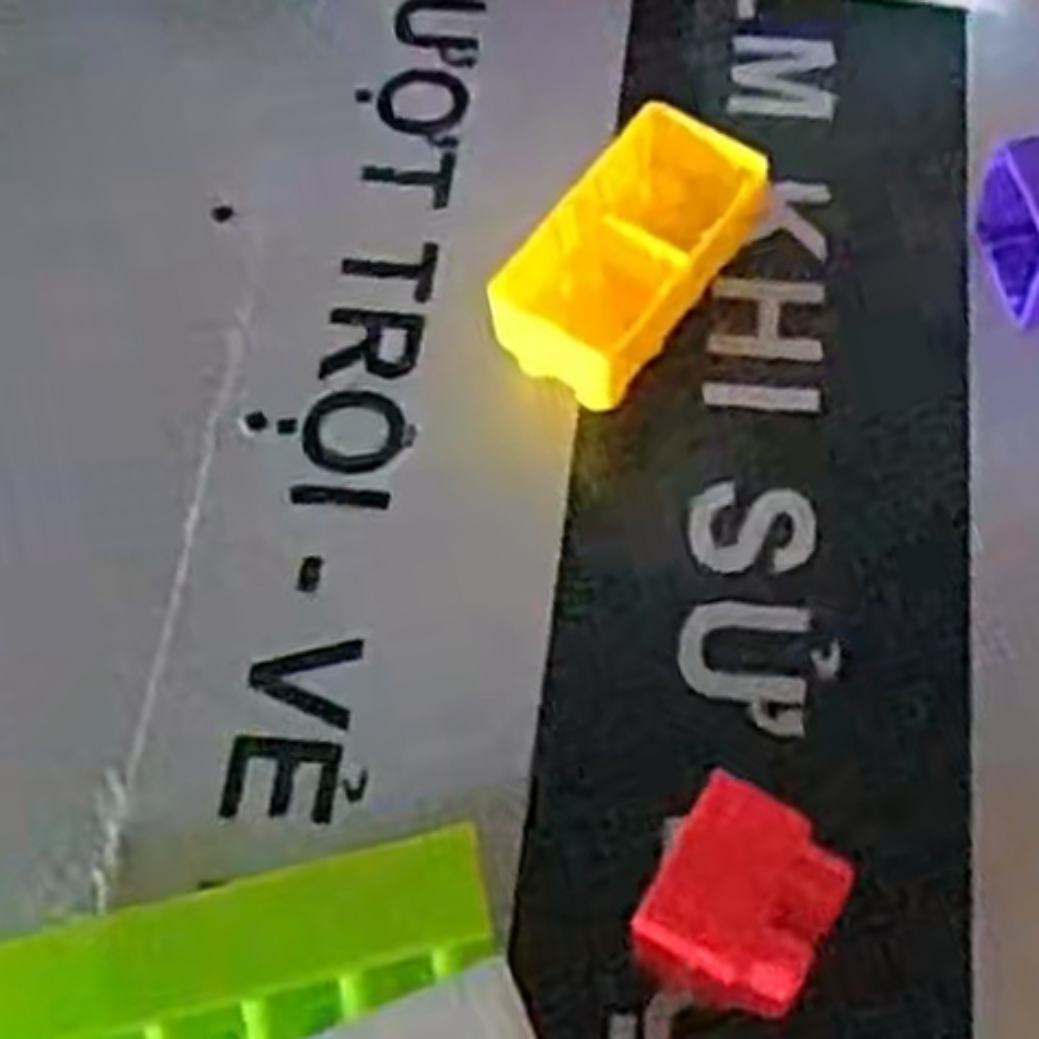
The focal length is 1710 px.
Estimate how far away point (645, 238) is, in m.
0.229
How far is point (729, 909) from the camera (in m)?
0.181
